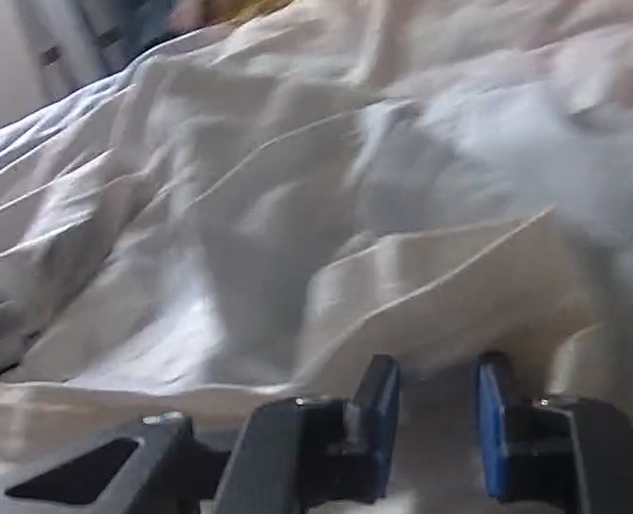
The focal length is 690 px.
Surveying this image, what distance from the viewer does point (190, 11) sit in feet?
3.789

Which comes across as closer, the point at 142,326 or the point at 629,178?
the point at 629,178

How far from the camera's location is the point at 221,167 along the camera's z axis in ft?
0.995

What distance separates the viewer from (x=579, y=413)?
8.8cm

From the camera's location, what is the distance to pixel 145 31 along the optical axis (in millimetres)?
1284

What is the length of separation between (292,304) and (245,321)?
0.016m

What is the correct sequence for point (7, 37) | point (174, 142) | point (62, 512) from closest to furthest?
1. point (62, 512)
2. point (174, 142)
3. point (7, 37)

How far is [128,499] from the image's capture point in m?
0.072

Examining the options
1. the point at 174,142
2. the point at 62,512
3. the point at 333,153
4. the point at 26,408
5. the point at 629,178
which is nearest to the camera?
the point at 62,512

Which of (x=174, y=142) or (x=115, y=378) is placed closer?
(x=115, y=378)

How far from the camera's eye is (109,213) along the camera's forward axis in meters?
0.320

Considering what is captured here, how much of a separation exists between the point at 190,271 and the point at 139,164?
0.100m

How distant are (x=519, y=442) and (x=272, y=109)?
0.810ft

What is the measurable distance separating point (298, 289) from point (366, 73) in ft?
0.629

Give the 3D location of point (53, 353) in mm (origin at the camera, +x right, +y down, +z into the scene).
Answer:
(-103, 38, 254)

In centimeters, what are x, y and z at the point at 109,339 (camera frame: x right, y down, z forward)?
(-8.1, 3.2, 26.2)

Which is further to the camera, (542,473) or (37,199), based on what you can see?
(37,199)

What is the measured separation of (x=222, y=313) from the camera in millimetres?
225

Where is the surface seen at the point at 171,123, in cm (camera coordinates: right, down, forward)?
(-7.3, -6.5, 33.6)

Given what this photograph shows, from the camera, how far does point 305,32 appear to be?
449mm

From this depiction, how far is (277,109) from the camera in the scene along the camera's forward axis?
312 millimetres

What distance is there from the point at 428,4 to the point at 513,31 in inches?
3.08

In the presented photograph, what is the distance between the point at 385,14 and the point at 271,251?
0.243m
